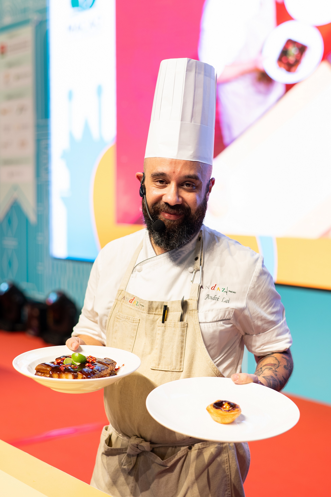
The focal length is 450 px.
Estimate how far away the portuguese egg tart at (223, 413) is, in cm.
100.9
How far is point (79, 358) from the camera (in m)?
1.247
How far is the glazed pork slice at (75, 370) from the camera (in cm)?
119.2
